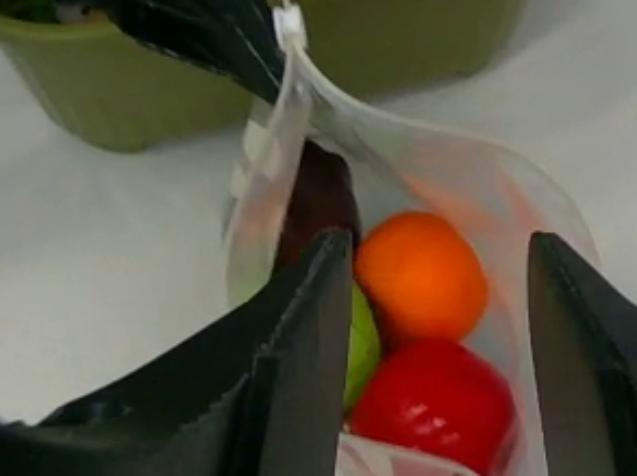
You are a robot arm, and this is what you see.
Prompt: Would the food at (422,279) be narrow enough to fit between fingers spread 7.8 centimeters apart? (yes/no)
Response: Yes.

Prompt: Toward which side of the image, left or right, must the food at (422,279) move to be horizontally centred?
Response: left

